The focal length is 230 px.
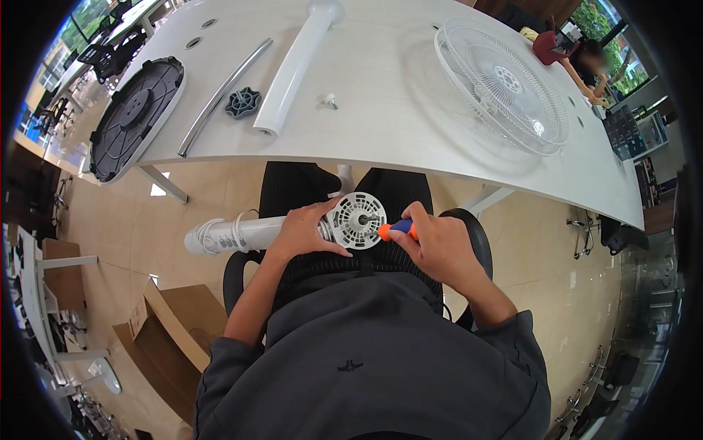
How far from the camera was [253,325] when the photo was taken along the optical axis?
1.193 ft

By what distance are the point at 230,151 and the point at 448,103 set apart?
477 millimetres

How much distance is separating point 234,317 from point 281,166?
445 mm

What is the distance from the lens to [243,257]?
18.84 inches

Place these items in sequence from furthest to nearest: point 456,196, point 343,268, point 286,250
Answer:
point 456,196
point 343,268
point 286,250

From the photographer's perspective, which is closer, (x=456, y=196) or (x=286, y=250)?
(x=286, y=250)

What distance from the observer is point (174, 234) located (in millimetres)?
1068

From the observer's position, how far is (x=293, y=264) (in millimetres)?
483

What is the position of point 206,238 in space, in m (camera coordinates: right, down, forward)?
(-0.333, 0.040, 0.449)

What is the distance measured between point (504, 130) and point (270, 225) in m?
0.522

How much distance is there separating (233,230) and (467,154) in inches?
20.52

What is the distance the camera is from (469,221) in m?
0.503

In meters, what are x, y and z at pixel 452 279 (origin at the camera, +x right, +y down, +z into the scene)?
(0.134, 0.076, 0.264)

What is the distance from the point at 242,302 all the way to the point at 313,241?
0.182 meters

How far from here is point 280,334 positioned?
1.096 feet

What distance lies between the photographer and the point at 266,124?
0.338m

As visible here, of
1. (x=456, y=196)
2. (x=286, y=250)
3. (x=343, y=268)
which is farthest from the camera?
(x=456, y=196)

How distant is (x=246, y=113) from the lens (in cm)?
36.6

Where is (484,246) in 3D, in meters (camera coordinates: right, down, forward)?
(0.323, 0.060, 0.465)

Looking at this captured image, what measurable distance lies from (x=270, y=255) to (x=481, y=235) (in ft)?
1.568

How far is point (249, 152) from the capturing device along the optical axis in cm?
37.1

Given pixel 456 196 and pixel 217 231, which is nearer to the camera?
pixel 217 231
